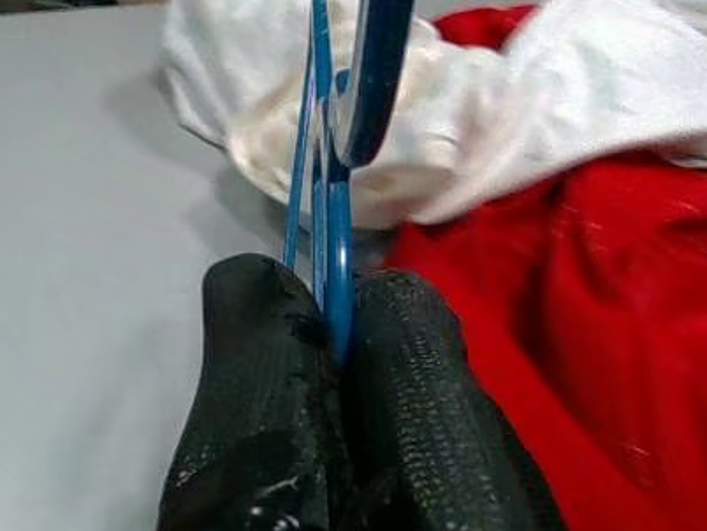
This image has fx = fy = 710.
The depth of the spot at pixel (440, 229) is 29.2 cm.
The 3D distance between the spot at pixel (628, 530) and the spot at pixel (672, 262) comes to 10.9 cm.
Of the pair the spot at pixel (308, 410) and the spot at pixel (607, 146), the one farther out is the spot at pixel (607, 146).
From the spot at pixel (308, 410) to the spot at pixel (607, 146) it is 27.2 cm.
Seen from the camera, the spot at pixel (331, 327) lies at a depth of 8.4 cm.
